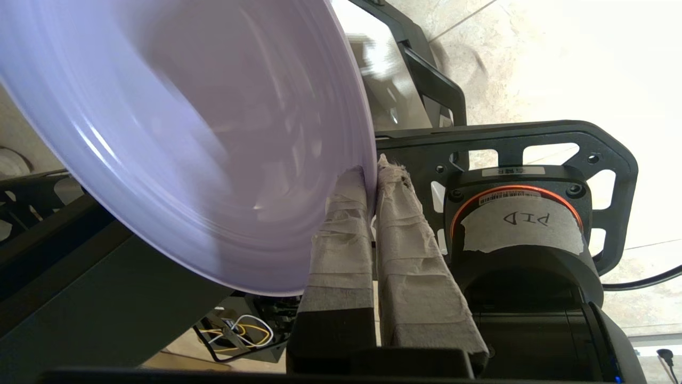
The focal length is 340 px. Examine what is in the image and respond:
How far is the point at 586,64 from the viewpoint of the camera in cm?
55.6

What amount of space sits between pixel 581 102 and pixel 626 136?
0.378ft

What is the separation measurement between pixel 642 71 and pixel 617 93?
44 mm

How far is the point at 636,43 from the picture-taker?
52.3 centimetres

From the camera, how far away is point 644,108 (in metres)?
0.58

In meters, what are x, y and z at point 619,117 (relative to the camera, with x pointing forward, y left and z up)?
(0.596, -0.497, 0.138)

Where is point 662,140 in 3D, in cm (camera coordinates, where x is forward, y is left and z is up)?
(60.4, -58.1, 9.8)

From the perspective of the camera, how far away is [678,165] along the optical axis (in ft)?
2.06

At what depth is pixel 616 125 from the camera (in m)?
0.61

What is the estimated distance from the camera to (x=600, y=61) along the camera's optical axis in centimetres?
54.7

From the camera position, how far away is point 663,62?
1.739ft

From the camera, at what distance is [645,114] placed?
58.3 cm

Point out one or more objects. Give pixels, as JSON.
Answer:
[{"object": "round lavender plastic plate", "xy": [176, 133]}]
